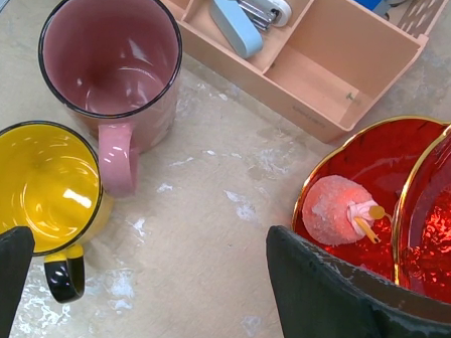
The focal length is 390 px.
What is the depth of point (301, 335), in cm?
11.1
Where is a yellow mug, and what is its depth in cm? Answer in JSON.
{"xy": [34, 175], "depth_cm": 32.6}
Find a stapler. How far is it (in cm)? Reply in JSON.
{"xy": [244, 9], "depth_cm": 31.8}
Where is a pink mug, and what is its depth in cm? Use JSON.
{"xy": [110, 50], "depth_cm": 30.6}
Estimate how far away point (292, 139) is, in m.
0.350
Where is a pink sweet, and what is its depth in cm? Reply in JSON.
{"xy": [331, 195], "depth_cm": 30.2}
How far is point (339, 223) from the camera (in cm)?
30.1
